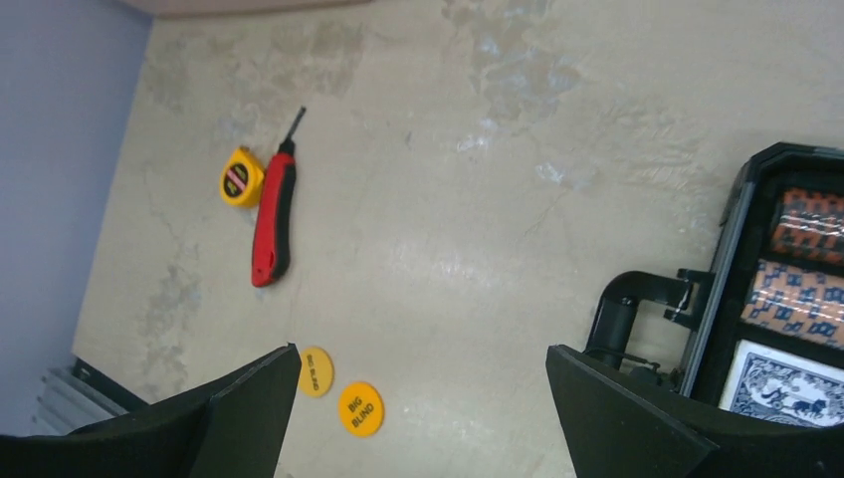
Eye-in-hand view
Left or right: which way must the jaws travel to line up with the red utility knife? left
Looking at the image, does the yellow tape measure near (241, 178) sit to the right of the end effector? no
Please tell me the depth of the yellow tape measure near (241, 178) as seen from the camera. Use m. about 0.475 meters
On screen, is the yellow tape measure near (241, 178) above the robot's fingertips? yes
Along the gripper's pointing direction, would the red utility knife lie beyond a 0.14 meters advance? yes
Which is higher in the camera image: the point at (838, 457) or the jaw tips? the jaw tips
